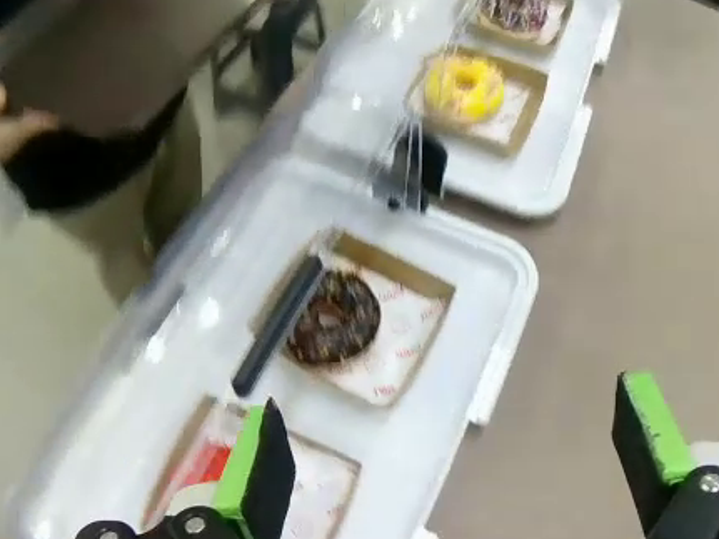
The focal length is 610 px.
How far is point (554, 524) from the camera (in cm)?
45.3
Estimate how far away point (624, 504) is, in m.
0.462
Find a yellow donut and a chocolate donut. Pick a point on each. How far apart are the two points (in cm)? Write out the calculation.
Yellow donut: pixel (466, 87), depth ≈ 69.1 cm
Chocolate donut: pixel (336, 329), depth ≈ 51.2 cm
Offset across the image ≈ 28.3 cm
Depth offset = 69.1 - 51.2 = 17.9 cm
Straight-line distance = √(offset across the image² + depth offset²) = √(28.3² + 17.9²) = 33.5 cm
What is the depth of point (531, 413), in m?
0.508
